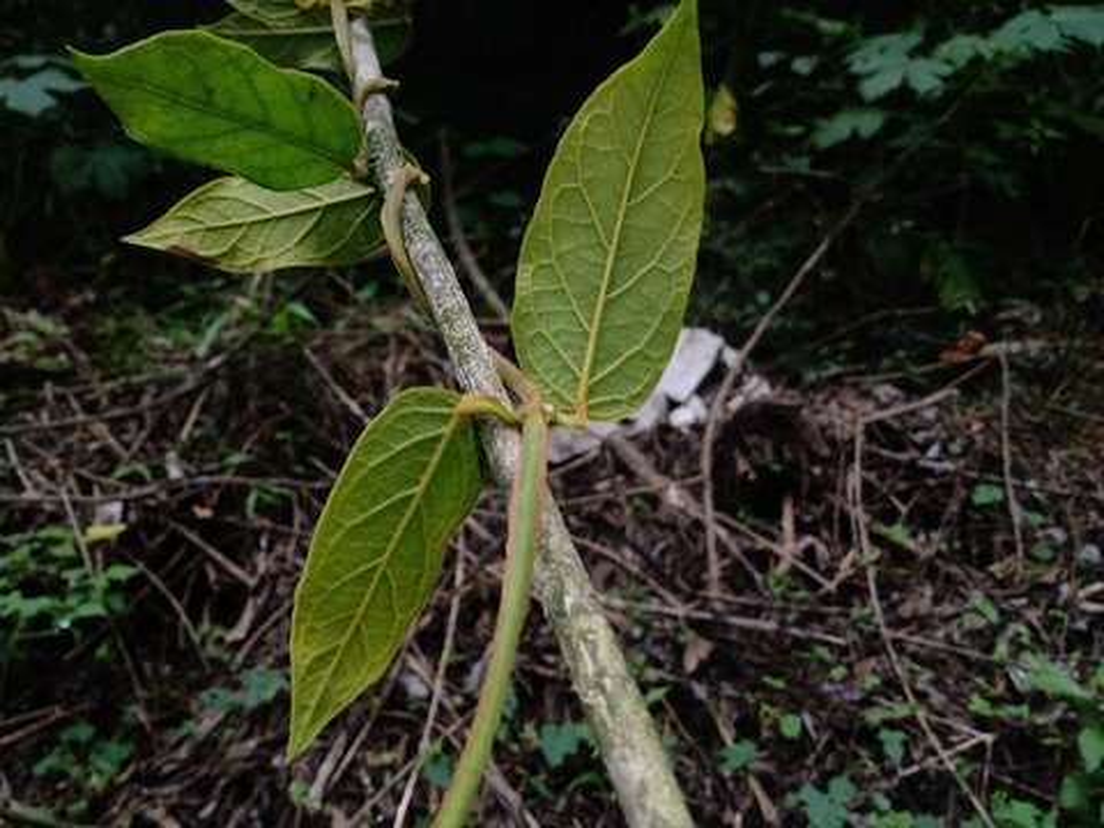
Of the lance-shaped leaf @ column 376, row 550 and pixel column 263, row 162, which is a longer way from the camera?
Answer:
Pixel column 263, row 162.
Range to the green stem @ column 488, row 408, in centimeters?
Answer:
It's 34.6 cm away.
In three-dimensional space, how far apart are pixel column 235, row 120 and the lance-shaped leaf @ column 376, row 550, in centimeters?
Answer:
14.9 cm
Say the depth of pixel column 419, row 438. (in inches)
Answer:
Estimated at 13.8 in.
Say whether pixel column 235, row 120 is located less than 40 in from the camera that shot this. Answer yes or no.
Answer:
Yes.
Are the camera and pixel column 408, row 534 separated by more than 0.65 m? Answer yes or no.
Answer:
No.
